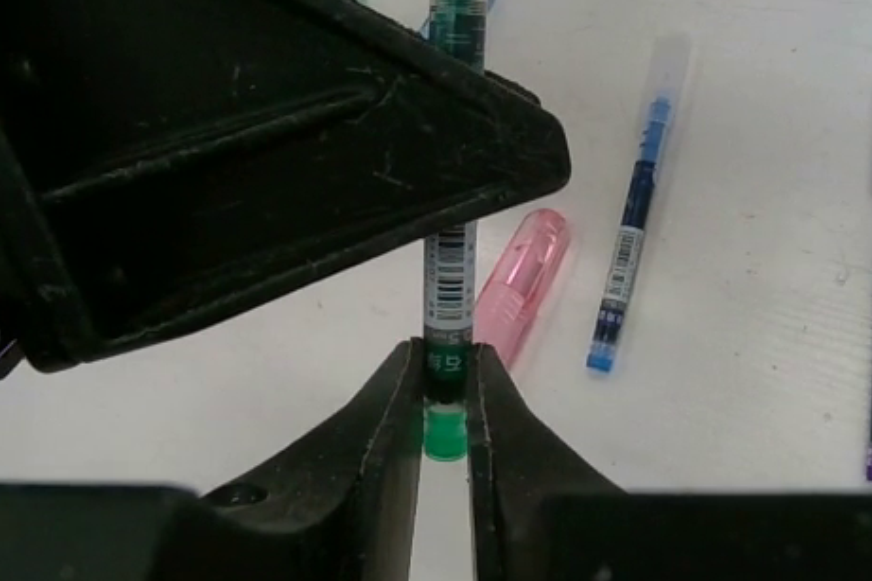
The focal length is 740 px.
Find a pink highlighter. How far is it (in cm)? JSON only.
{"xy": [523, 277], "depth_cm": 30.9}
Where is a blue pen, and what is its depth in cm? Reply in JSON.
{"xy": [670, 61], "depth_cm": 30.8}
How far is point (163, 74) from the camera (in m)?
0.106
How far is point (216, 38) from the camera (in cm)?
10.6
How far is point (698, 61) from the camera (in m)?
0.303
